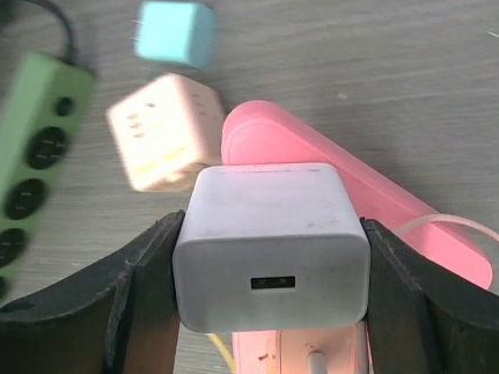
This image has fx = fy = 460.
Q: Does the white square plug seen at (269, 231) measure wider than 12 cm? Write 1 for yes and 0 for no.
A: 0
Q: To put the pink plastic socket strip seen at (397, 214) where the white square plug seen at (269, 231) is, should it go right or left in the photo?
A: Left.
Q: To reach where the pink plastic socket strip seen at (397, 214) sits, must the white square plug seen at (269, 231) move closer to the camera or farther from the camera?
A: Farther.
